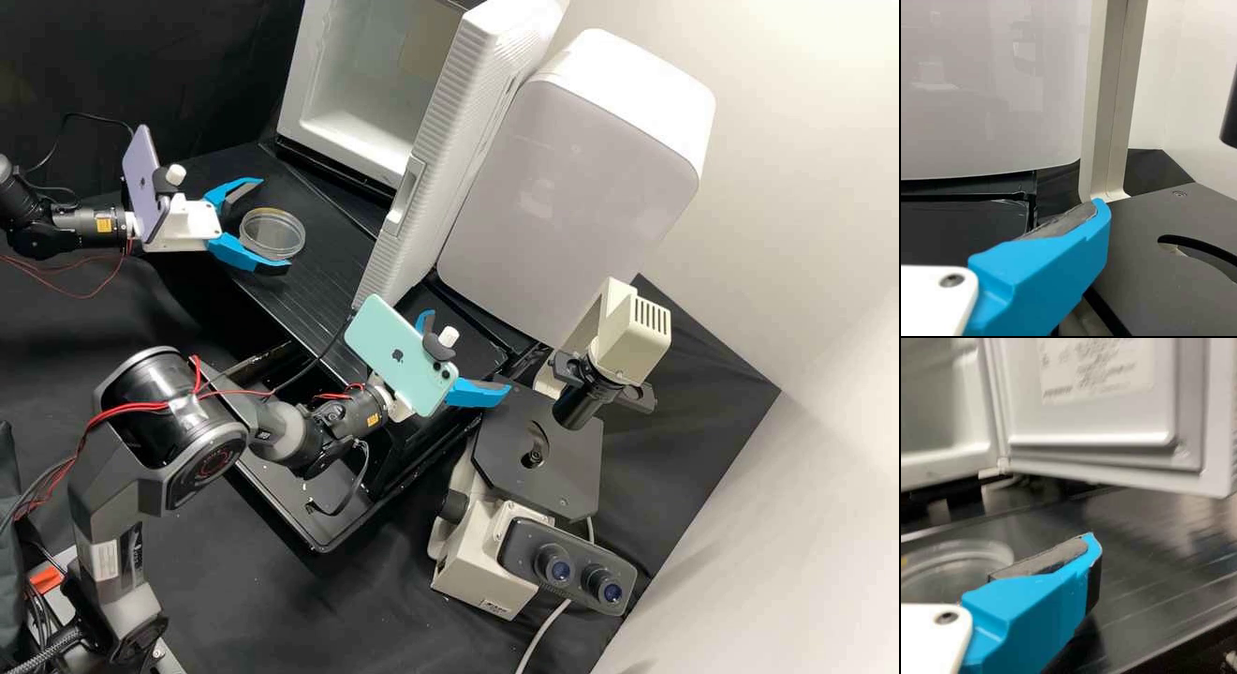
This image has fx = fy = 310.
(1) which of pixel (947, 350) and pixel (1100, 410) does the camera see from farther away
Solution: pixel (947, 350)
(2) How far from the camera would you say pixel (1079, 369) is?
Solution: 31.0 cm
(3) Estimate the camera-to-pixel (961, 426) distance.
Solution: 48.2 cm
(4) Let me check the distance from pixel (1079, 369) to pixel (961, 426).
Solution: 24.8 cm
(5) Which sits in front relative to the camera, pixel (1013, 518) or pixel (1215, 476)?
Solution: pixel (1215, 476)
